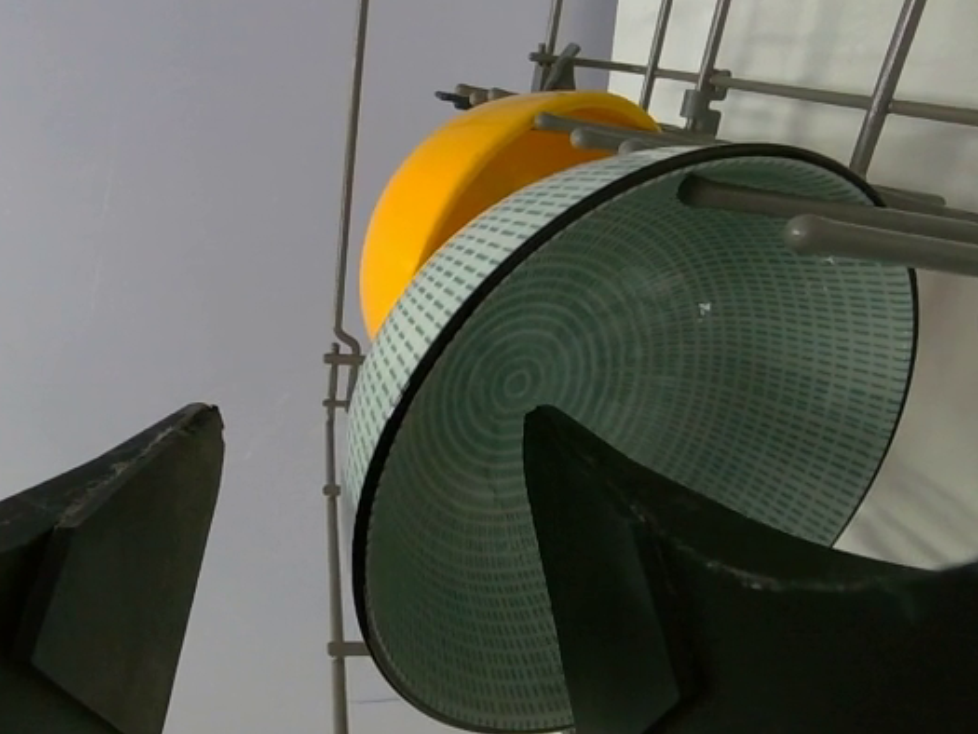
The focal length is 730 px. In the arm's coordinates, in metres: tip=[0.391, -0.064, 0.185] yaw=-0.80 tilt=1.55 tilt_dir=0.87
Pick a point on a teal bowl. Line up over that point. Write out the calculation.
Teal bowl: at (738, 362)
Going straight down, the gripper lands at: (482, 422)
Offset right in the picture ≈ 0.019 m
Offset up in the picture ≈ 0.008 m
Picture right, in the arm's axes = (cos(yaw), sin(yaw)) = (cos(-0.80), sin(-0.80)) = (0.697, -0.717)
Picture up, in the arm's axes = (-sin(yaw), cos(yaw)) = (0.717, 0.697)
Move = offset right × picture right + offset up × picture up = 0.019 × (0.697, -0.717) + 0.008 × (0.717, 0.697) = (0.019, -0.008) m
Goal = tip + move = (0.391, -0.064) + (0.019, -0.008) = (0.410, -0.072) m
Distance to move = √(0.019² + (-0.008)²) = 0.021 m
Already lined up (within 0.02 m)? 0.021 ≥ 0.02, so no
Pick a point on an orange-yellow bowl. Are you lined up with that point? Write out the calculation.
Orange-yellow bowl: at (490, 151)
Going straight down, the gripper lands at: (482, 422)
Offset right in the picture ≈ 0.013 m
Offset up in the picture ≈ 0.067 m
Picture right, in the arm's axes = (cos(yaw), sin(yaw)) = (cos(-0.80), sin(-0.80)) = (0.697, -0.717)
Picture up, in the arm's axes = (-sin(yaw), cos(yaw)) = (0.717, 0.697)
Move = offset right × picture right + offset up × picture up = 0.013 × (0.697, -0.717) + 0.067 × (0.717, 0.697) = (0.057, 0.037) m
Goal = tip + move = (0.391, -0.064) + (0.057, 0.037) = (0.448, -0.027) m
Distance to move = √(0.057² + 0.037²) = 0.068 m
Lined up (within 0.02 m)? 0.068 ≥ 0.02, so no
